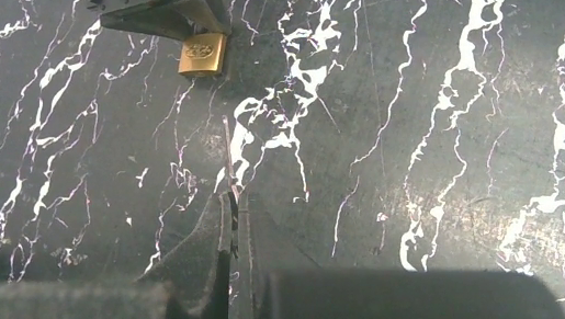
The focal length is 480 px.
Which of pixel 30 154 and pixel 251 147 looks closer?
pixel 251 147

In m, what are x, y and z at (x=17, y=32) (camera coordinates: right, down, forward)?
(-0.275, -0.132, 0.466)

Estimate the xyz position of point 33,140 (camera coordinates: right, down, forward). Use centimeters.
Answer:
(-22.7, -1.7, 41.5)

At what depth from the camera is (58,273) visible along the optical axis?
0.367 metres

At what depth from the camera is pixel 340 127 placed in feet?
1.055

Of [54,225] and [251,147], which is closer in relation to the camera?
[251,147]

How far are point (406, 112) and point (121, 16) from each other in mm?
199

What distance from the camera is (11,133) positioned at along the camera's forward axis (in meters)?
0.428

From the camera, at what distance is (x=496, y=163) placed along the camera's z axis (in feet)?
0.934

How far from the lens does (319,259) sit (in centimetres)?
30.4

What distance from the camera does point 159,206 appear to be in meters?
0.352

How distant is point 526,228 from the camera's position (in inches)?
10.69

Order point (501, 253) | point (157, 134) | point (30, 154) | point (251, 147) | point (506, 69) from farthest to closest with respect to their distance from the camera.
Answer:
point (30, 154), point (157, 134), point (251, 147), point (506, 69), point (501, 253)

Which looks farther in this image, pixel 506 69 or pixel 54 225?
pixel 54 225

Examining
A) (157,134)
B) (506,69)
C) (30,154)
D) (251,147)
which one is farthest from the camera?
(30,154)

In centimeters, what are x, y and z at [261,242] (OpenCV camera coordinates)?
(-0.5, 1.7, 10.0)

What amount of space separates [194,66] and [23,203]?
7.72 inches

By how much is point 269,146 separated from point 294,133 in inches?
0.79

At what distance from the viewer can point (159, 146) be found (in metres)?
0.367

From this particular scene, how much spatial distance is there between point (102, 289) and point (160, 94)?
0.363 m

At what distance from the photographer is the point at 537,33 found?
297mm

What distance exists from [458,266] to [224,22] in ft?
0.766

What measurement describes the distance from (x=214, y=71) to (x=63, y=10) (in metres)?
0.204
